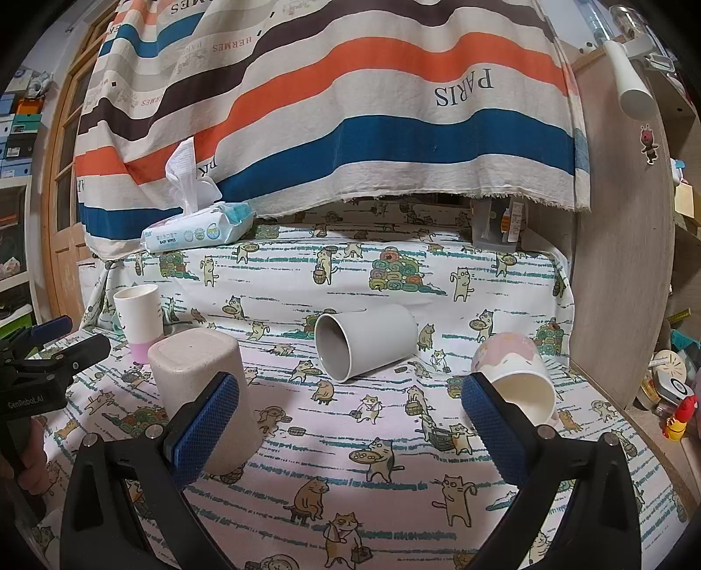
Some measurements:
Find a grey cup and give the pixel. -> column 366, row 347
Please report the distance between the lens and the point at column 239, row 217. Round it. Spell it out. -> Forty-three centimetres.
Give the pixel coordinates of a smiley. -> Not found.
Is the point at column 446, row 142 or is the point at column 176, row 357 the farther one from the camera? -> The point at column 446, row 142.
